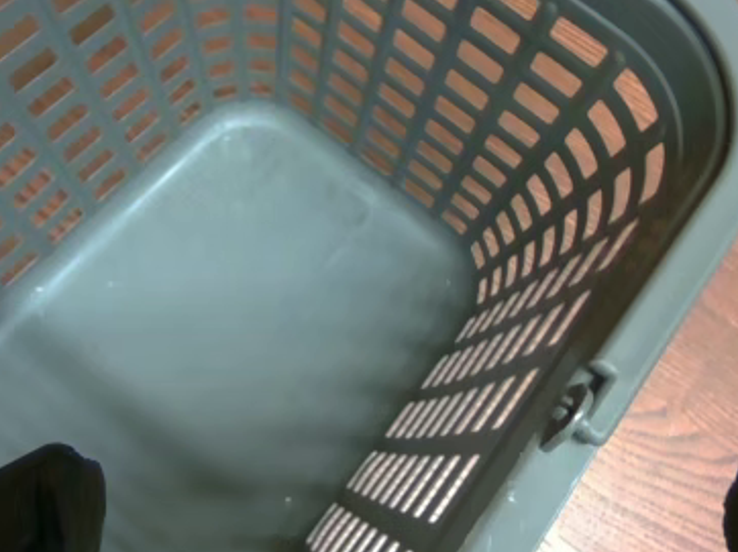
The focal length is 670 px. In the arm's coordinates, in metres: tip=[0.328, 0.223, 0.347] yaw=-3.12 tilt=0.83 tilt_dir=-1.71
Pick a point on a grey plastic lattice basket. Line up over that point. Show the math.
Grey plastic lattice basket: pixel (264, 170)
Going straight down, the gripper lands at: (309, 496)
Error right in the image ≈ -0.044 m
Error up in the image ≈ 0.214 m
Image right, in the arm's axes = (cos(yaw), sin(yaw)) = (cos(-3.12), sin(-3.12)) = (-1.000, -0.022)
Image up, in the arm's axes = (-sin(yaw), cos(yaw)) = (0.022, -1.000)
Move = error right × image right + error up × image up = -0.044 × (-1.000, -0.022) + 0.214 × (0.022, -1.000) = (0.049, -0.213) m
New position = tip + move = (0.328, 0.223) + (0.049, -0.213) = (0.377, 0.010) m
Length of the move = √(0.049² + (-0.213)²) = 0.219 m
Lined up to begin with (within 0.02 m)? 0.219 ≥ 0.02, so no
